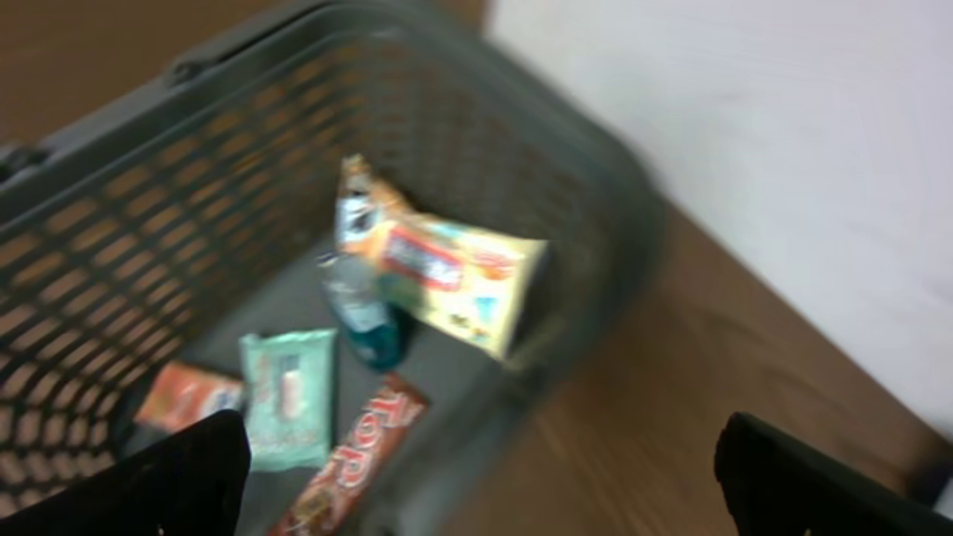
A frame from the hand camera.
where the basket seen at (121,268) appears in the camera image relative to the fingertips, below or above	Above.
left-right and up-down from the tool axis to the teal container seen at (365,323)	9.1 centimetres to the left and 13.7 centimetres down.
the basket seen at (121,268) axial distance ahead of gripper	23.9 centimetres.
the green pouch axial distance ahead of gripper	26.8 centimetres.
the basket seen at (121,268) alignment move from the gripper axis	25.9 centimetres to the left and 8.0 centimetres down.
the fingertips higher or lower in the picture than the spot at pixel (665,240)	Lower.
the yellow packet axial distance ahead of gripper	33.7 centimetres.
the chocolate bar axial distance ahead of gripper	23.9 centimetres.
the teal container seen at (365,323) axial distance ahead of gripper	25.6 centimetres.
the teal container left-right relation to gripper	Left.
